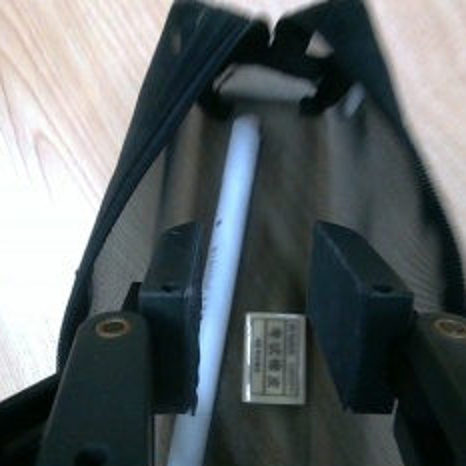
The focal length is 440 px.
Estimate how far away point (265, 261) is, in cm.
17.9
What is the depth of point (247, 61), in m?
0.169
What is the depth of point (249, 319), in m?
0.173
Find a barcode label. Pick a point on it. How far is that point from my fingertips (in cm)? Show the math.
Where the fingertips would meet: pixel (247, 264), depth ≈ 11.2 cm
Barcode label: pixel (275, 353), depth ≈ 16.8 cm
Forward = object depth − fingertip depth = 16.8 − 11.2 = 5.6 cm
Right of the fingertips ≈ 1.5 cm
Down from the fingertips ≈ 3.7 cm
Total distance = √(forward² + right² + down²) = √(5.6² + 1.5² + 3.7²) = 6.9 cm
